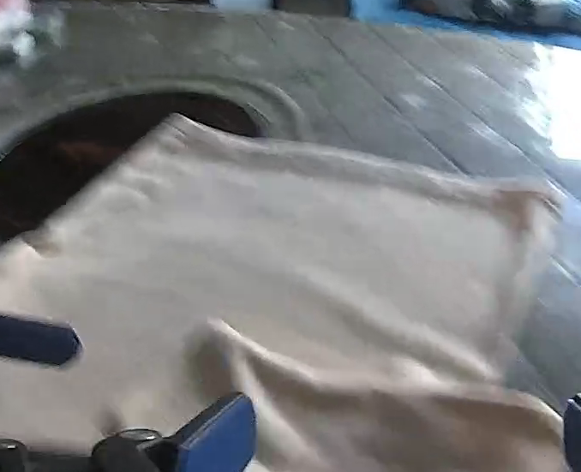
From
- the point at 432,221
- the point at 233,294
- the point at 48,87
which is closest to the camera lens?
the point at 233,294

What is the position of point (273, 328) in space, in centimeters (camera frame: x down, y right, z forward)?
(4.4, -0.9, 30.3)

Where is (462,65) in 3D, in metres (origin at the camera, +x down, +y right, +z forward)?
(-0.162, 0.158, 0.565)

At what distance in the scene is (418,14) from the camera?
168.3 centimetres

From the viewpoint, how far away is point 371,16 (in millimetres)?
1605

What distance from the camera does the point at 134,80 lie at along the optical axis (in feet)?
1.945

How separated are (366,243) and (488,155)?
5.36 inches

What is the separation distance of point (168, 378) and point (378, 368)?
0.095 metres

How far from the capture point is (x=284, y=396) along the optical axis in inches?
10.39

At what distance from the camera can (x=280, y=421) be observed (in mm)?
254

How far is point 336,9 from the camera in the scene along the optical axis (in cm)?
146.4

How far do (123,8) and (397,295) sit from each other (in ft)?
2.188

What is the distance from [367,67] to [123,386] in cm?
40.3

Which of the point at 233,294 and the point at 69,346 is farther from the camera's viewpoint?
the point at 233,294

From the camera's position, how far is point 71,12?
0.821 m

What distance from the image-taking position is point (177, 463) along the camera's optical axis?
0.104 metres

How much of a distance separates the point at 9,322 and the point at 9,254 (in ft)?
0.368

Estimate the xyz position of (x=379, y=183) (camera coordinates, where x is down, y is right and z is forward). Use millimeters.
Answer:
(-34, 56, 402)

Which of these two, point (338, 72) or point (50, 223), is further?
point (338, 72)

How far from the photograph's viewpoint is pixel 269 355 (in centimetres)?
28.1

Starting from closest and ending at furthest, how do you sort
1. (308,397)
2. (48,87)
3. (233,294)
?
(308,397) → (233,294) → (48,87)

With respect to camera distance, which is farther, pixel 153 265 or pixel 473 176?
pixel 473 176

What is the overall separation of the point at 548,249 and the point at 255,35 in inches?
17.22
